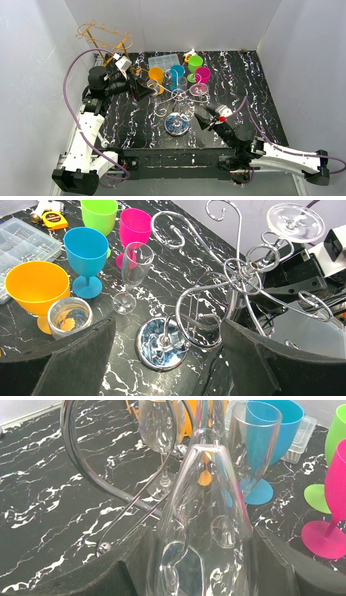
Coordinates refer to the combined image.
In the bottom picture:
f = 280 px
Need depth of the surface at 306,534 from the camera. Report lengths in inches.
17.0 in
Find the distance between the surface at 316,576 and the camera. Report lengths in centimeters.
7.1 cm
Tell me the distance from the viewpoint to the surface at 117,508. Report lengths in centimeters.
48.8 cm
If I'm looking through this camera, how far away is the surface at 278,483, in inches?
20.4 in
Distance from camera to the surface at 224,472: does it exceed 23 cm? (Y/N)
N
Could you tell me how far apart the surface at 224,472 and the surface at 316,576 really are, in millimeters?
60 mm
